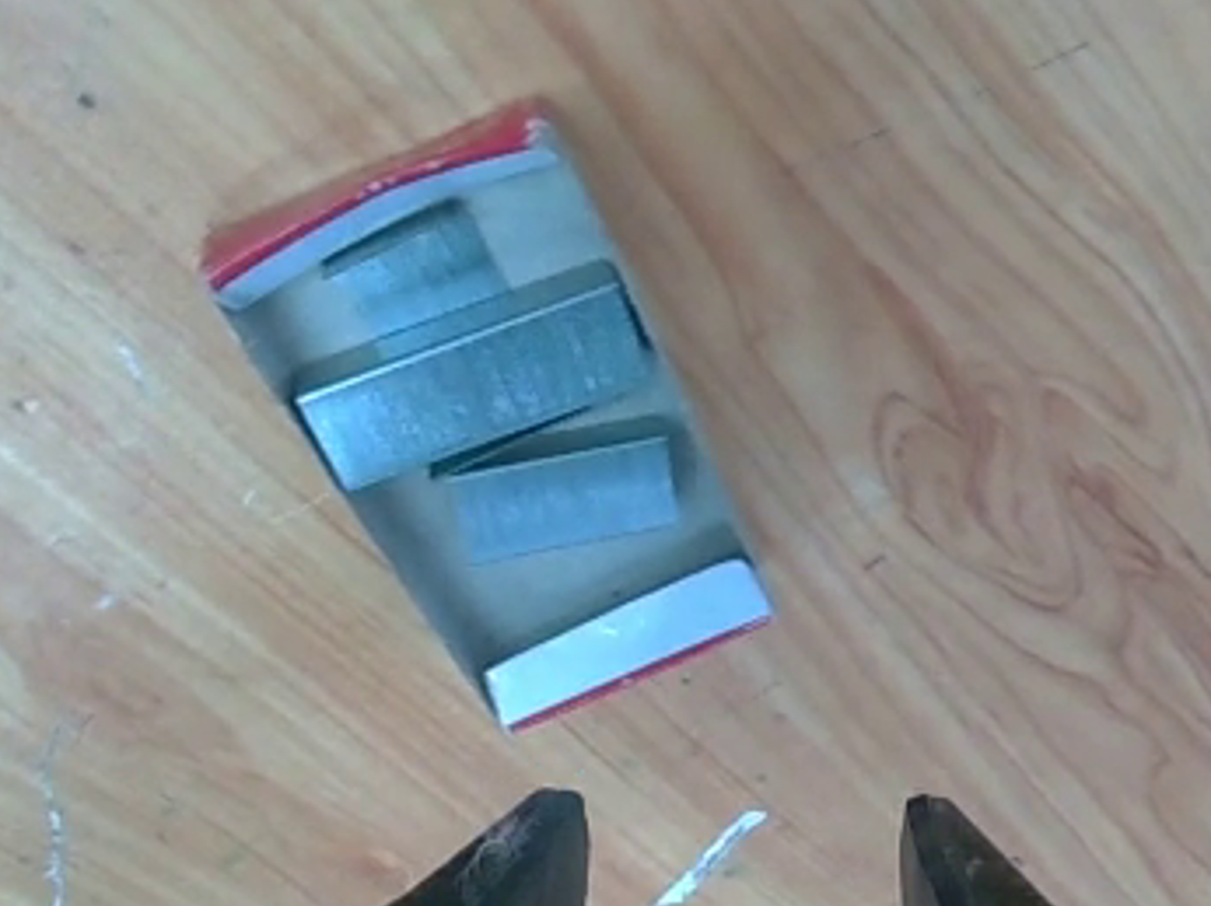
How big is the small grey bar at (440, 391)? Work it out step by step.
True size ≈ 3.7 cm
Opposite edges: (318, 437), (636, 318)
Size in the image = √((636 − 318)² + (437 − 318)²) = 340 px
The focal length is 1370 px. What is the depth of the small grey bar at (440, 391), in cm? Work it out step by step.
Depth = focal length × true size ÷ size in the image = 1370 × 3.7 ÷ 340 = 14.9 cm
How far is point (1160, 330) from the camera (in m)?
0.17
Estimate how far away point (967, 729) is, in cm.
20.8
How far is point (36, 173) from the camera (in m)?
0.13
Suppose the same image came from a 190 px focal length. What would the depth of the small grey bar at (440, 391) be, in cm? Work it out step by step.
Depth = focal length × true size ÷ size in the image = 190 × 3.7 ÷ 340 = 2.1 cm
